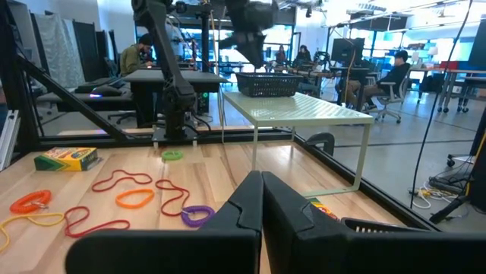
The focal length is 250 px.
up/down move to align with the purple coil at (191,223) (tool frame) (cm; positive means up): -20.0
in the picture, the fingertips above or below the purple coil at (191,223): above
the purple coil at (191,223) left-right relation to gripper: left
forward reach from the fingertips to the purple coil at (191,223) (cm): 21.4
